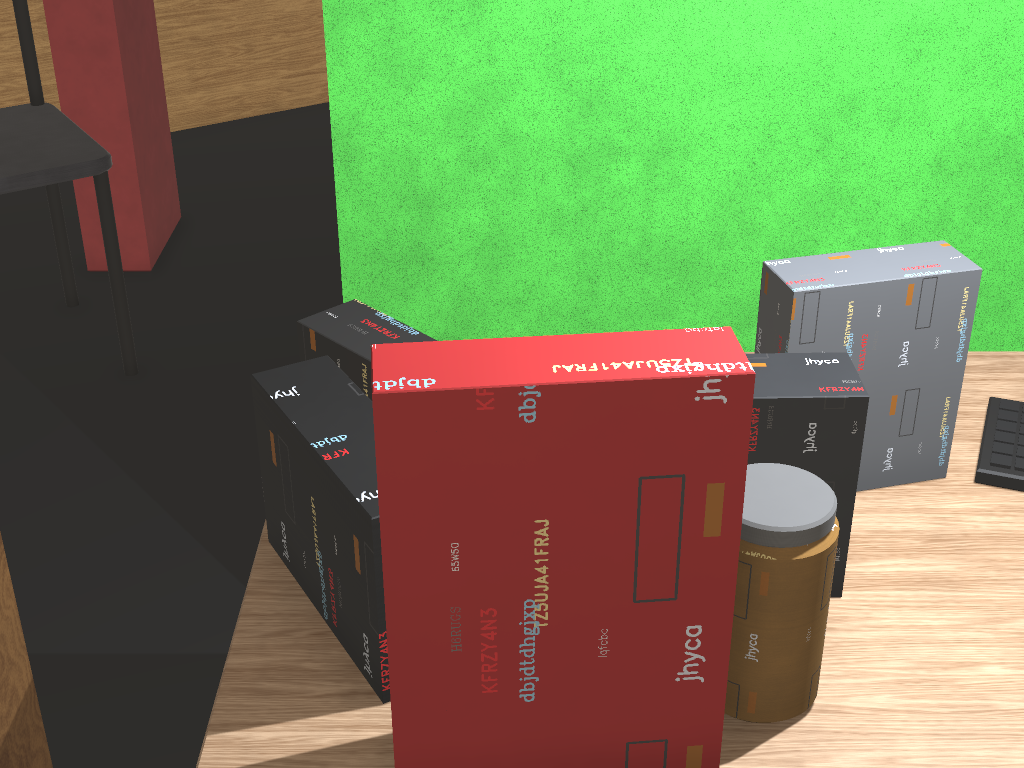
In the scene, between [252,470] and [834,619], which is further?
[252,470]

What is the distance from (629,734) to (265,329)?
226.3 cm

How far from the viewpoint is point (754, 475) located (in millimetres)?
868

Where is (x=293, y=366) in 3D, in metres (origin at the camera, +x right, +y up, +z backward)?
(-0.158, 0.013, -1.007)

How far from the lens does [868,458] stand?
111.2cm

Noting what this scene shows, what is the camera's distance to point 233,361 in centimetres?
286.7

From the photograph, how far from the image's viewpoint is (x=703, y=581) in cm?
78.5

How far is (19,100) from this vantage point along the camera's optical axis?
3.845m

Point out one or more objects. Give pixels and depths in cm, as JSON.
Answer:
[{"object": "box", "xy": [561, 545], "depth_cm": 76.3}]

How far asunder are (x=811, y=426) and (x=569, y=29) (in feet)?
2.320

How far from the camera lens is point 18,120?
2.788 meters

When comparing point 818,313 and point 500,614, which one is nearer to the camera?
point 500,614

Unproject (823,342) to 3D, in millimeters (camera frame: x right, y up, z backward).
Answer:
(234, 31, -1047)

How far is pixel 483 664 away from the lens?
0.799 metres

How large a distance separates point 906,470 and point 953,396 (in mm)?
72

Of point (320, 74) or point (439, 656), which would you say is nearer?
point (439, 656)

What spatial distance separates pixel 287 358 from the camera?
2.877 metres

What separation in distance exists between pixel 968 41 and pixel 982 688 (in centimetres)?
83.0
